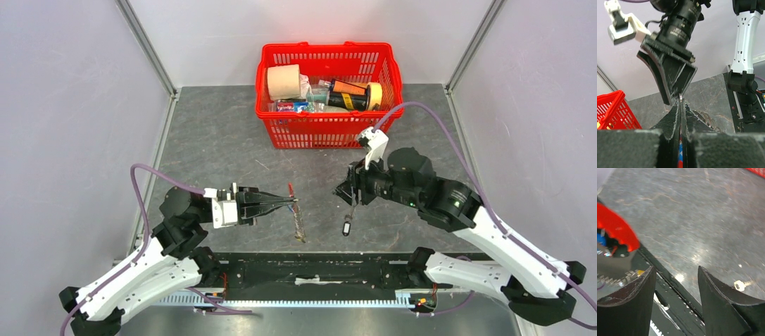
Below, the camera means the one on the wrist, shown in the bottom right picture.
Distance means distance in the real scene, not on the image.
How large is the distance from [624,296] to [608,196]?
0.656 meters

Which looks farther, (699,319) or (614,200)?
(614,200)

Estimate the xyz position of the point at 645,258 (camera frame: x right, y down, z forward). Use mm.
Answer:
(-120, 22, 508)

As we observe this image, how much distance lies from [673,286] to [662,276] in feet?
0.154

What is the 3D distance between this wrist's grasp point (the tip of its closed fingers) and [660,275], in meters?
0.338

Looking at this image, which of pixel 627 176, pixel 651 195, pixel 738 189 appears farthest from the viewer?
pixel 627 176

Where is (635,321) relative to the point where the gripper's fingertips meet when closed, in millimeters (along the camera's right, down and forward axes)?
(-20, 19, -71)

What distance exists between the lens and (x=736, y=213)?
428 millimetres

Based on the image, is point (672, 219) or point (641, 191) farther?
point (641, 191)

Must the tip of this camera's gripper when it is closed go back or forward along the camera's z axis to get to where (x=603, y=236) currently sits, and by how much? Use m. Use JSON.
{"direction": "forward", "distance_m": 0.043}

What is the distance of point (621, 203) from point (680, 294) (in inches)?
16.41

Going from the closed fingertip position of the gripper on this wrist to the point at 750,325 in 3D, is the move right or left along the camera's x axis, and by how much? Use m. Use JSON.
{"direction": "right", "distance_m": 0.028}

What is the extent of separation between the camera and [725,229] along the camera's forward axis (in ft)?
1.411

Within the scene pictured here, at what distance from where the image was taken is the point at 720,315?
73mm

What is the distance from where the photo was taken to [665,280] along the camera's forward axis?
46.8 centimetres

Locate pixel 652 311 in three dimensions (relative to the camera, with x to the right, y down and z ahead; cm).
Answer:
(-8.7, 18.1, 45.5)

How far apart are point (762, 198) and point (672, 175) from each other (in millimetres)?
305

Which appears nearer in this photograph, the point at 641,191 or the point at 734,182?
the point at 734,182

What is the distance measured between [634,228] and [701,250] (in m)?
0.261

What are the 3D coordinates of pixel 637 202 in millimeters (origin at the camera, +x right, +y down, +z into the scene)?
(-162, -186, 559)

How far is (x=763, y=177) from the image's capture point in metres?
0.420

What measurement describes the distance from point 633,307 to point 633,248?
15.2 cm

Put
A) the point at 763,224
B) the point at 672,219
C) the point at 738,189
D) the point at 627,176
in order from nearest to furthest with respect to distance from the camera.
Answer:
the point at 763,224 → the point at 738,189 → the point at 672,219 → the point at 627,176

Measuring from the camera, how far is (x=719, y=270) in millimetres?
415

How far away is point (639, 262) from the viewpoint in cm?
50.5

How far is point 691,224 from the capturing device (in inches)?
18.49

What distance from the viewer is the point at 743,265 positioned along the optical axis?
15.64 inches
